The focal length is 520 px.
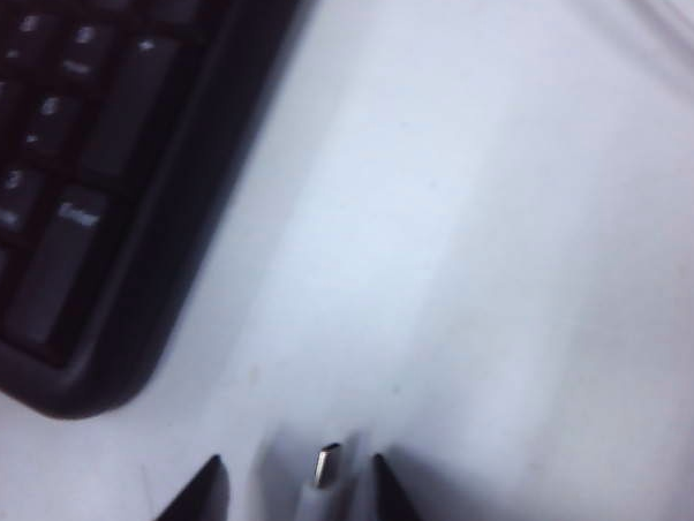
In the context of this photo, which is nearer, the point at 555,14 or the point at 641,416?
the point at 641,416

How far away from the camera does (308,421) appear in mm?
116

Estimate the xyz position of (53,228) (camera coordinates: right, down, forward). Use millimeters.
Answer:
(-65, -7, 118)

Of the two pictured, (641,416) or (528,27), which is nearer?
(641,416)

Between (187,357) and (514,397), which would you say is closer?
(514,397)

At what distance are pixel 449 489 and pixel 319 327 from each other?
43mm

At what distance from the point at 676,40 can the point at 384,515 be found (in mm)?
111

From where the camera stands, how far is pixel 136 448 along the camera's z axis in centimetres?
12.7

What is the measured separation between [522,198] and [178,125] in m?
0.080

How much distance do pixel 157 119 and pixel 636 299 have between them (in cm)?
10.7

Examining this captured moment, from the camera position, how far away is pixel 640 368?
10.0 cm

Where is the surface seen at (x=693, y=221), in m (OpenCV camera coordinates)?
(0.067, -0.008, 0.102)

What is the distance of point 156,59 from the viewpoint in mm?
118

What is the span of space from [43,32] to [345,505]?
0.431 feet

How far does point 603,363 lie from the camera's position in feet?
0.334

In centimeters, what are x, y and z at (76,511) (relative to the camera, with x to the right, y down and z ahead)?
(-6.6, 6.1, 12.8)

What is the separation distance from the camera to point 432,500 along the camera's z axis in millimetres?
105

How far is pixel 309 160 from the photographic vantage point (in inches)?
5.14

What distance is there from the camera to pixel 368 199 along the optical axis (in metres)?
0.124

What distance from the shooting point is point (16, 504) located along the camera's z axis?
134 millimetres

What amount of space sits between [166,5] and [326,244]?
0.216 ft
